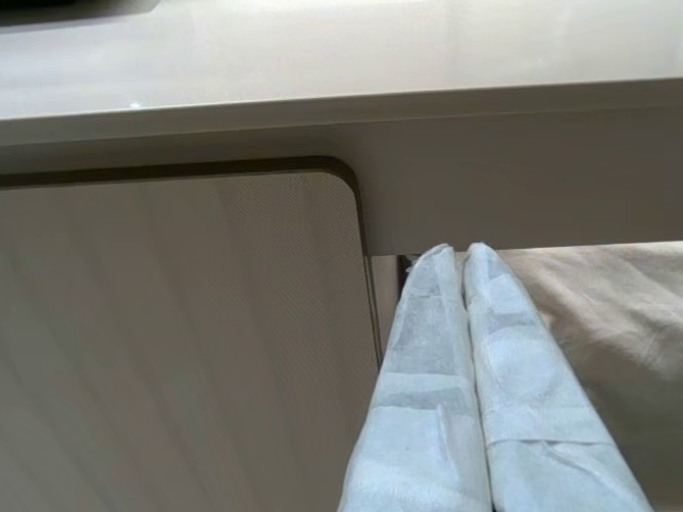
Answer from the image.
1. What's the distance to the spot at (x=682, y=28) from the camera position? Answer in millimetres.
350 mm
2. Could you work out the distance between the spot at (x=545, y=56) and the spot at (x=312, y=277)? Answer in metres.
0.175 m
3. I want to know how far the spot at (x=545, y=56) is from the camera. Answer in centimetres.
33.8 cm
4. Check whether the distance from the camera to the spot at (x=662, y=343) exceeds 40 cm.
yes
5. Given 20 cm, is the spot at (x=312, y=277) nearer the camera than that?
no
